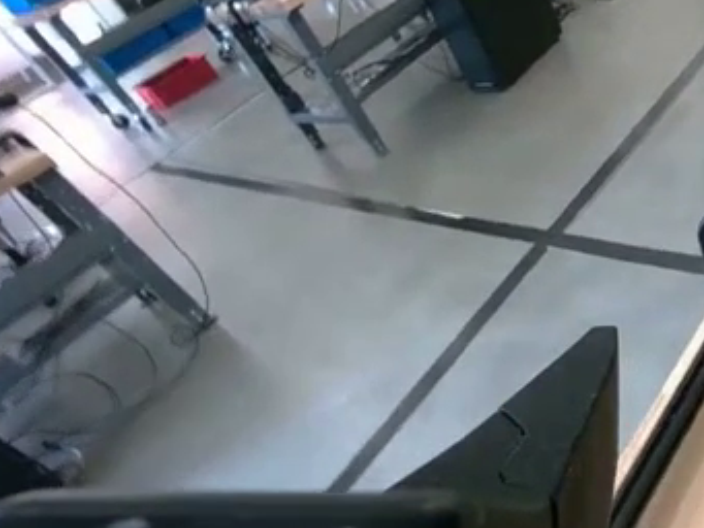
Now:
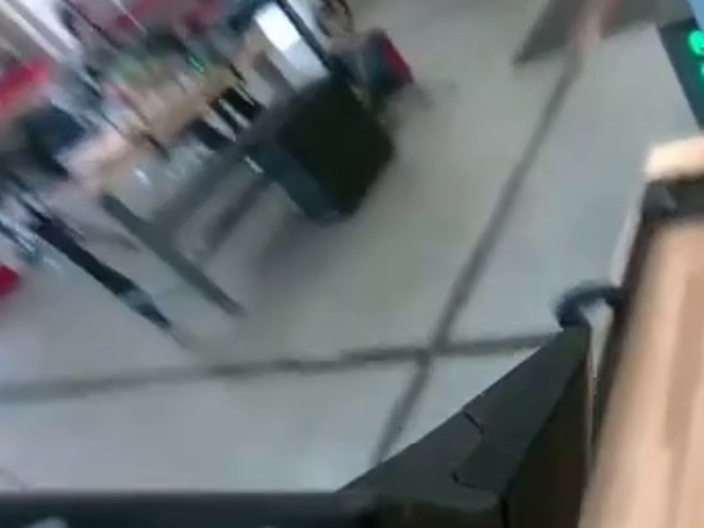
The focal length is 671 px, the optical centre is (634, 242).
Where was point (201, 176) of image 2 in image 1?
[380, 15]
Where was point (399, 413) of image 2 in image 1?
[503, 290]
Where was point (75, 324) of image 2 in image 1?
[250, 127]
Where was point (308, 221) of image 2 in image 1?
[464, 84]
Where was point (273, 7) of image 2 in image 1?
out of view
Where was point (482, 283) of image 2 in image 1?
[611, 185]
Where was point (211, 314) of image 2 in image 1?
[361, 148]
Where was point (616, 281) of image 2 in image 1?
out of view
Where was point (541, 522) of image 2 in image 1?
on the gripper
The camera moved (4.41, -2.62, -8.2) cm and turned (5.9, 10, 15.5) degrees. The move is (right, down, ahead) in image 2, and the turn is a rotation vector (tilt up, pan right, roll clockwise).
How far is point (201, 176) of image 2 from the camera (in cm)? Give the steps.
In image 1: (380, 15)
Lens distortion: small
With the camera's turn undone = (380, 15) rotated by (-5.9, -10, -15.5) degrees = (197, 168)
Shift in y = 168 − 176 = -8 px, too small to triangulate
Depth by eye ≈ 331.5 cm
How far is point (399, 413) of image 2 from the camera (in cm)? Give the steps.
In image 1: (503, 290)
Lens distortion: small
With the camera's turn undone = (503, 290) rotated by (-5.9, -10, -15.5) degrees = (403, 416)
Shift in x = 403 − 399 = 4 px, too small to triangulate
Depth by eye ≈ 224.4 cm
